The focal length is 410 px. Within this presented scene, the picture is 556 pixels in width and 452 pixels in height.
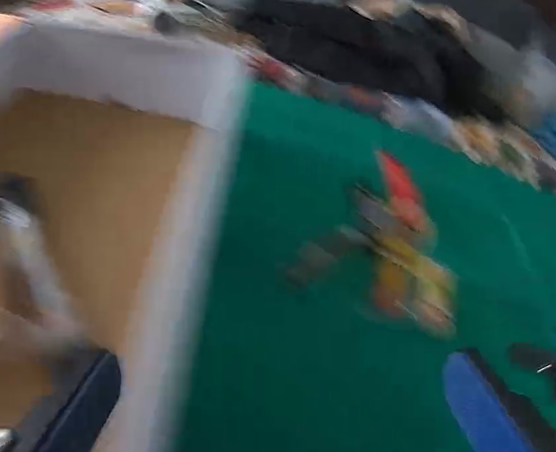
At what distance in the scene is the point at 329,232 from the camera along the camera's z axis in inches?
16.48

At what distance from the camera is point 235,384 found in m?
0.273

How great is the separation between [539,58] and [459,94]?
0.570 m

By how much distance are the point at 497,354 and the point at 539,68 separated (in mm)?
1318

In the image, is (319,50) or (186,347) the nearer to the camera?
(186,347)

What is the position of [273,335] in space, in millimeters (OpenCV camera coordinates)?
(-4, 86, 312)

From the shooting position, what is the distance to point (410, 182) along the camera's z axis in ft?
1.657

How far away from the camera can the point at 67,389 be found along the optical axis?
0.275 feet

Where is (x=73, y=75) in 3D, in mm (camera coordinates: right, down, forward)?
(-262, -194, 453)

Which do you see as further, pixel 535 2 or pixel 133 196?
pixel 535 2

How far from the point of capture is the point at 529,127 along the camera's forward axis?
124.6 cm

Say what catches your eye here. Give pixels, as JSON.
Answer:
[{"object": "large white-walled box", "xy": [201, 244]}]

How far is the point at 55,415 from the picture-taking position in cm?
7.4

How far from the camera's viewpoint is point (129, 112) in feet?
1.541

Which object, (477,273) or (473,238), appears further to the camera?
(473,238)

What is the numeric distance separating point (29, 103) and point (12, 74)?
0.159 feet

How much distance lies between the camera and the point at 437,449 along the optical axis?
27.2cm

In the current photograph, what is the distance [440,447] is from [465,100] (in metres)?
0.994
